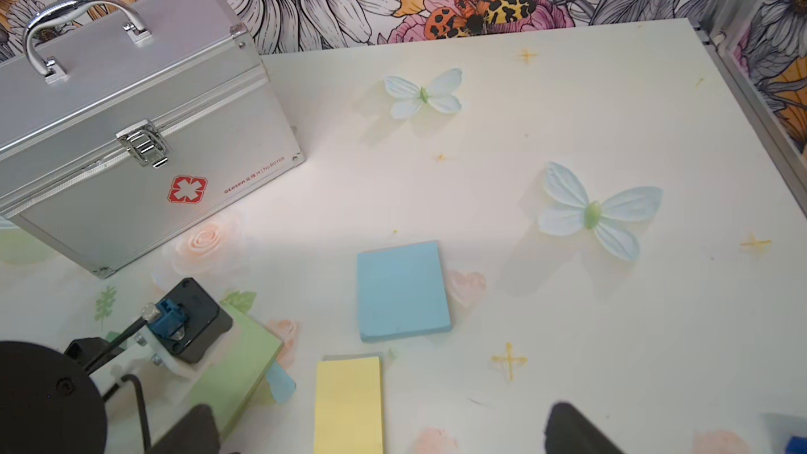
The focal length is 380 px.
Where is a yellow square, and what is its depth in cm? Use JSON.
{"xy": [347, 379], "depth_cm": 31.2}
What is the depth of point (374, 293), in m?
0.35
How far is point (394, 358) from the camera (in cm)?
32.4
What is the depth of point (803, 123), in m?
0.42
